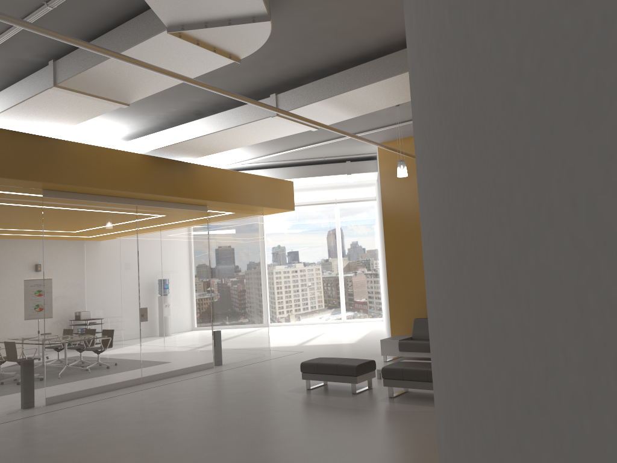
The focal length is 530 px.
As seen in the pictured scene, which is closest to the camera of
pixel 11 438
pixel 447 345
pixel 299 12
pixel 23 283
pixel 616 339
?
pixel 616 339

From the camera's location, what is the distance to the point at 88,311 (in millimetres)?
8715

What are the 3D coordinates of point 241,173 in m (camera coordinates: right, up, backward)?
(-1.40, 1.21, -11.26)

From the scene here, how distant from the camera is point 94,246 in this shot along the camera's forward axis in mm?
8924

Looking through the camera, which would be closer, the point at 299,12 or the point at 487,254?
the point at 487,254

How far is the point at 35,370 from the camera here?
7.95 meters

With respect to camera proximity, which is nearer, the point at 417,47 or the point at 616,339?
the point at 616,339

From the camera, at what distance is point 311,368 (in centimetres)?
796

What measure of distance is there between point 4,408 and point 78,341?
138cm

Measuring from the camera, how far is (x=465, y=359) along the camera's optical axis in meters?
2.05

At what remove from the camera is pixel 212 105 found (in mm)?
8516

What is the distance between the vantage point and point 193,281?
10565mm

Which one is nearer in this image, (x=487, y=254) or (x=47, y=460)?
(x=487, y=254)

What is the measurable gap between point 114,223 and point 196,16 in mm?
5288

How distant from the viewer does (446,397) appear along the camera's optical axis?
2724mm

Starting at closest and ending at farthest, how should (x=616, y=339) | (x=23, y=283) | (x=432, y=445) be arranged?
(x=616, y=339) < (x=432, y=445) < (x=23, y=283)

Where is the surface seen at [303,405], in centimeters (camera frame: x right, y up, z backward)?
(-6, -230, -706)

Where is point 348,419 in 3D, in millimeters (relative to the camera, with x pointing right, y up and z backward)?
(466, -2190, -6214)

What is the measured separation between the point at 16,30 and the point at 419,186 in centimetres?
483

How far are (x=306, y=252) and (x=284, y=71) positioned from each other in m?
12.8

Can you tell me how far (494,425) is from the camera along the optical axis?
5.29ft

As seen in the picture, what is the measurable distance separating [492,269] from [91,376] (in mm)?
8518

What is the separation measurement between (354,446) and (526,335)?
175 inches
